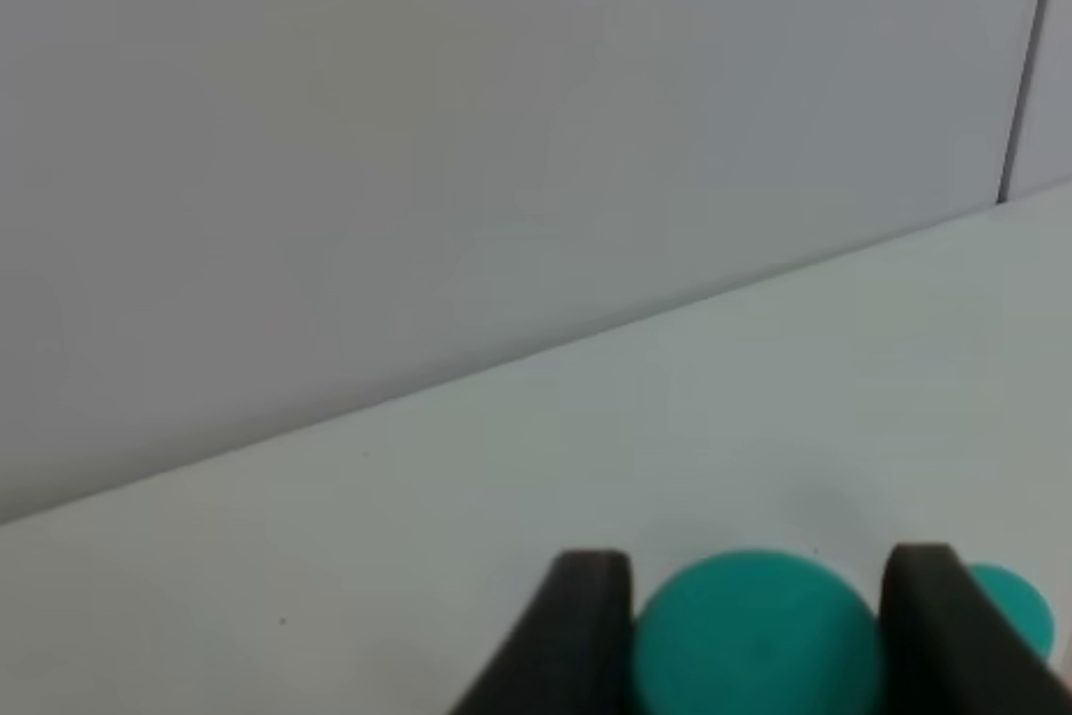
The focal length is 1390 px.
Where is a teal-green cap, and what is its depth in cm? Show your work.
Position in the image: (757, 656)
Endpoints: (632, 700), (881, 700)
Size in the image = 881 - 632 = 249 px
Actual size ≈ 1.8 cm
Distance = focal length * actual size / size in the image = 1390 * 1.8 / 249 = 10.0 cm
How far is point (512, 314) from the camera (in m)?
0.43
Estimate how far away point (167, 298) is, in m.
0.37
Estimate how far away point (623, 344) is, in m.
0.45
